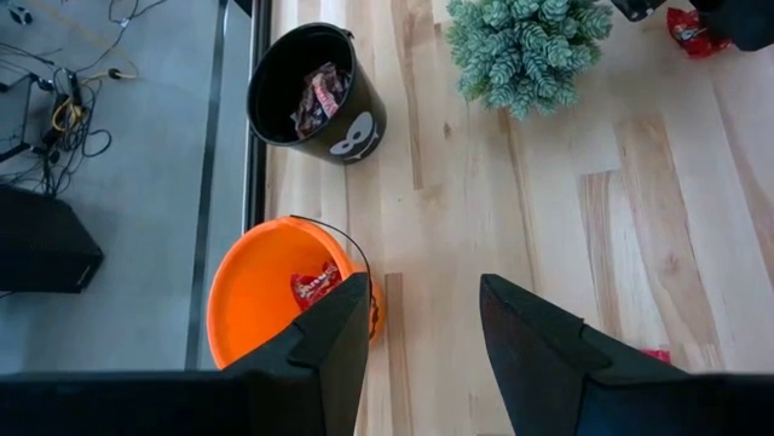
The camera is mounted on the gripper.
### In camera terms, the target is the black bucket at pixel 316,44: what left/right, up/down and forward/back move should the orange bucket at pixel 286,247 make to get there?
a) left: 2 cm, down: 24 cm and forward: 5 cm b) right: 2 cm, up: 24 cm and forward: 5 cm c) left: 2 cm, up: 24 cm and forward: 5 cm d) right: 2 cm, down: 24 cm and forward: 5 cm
b) right: 2 cm, up: 24 cm and forward: 5 cm

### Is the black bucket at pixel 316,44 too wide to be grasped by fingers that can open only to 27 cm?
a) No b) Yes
a) No

